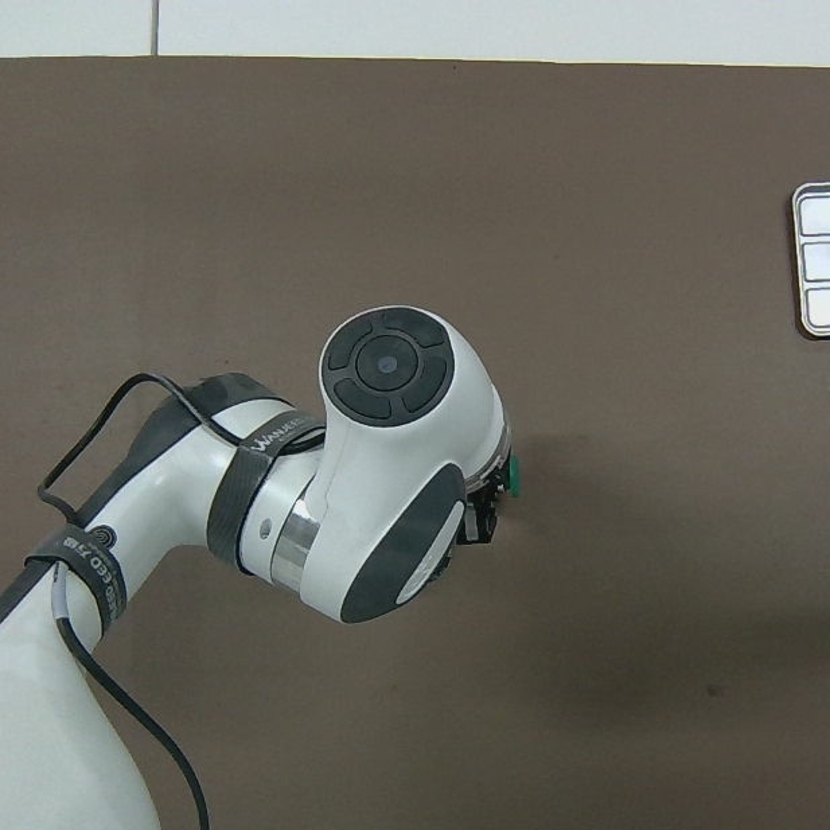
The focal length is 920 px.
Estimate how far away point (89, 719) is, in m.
0.403
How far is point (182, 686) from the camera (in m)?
0.838
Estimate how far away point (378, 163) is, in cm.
88.1
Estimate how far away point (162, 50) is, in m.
0.888
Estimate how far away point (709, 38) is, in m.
0.890
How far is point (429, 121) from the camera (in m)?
0.881
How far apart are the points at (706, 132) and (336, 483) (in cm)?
58.5
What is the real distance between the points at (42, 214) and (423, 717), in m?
0.596
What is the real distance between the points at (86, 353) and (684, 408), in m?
0.557
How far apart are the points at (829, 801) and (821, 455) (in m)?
0.313
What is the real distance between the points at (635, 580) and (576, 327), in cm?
24.3
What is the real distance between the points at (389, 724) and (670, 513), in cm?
32.0
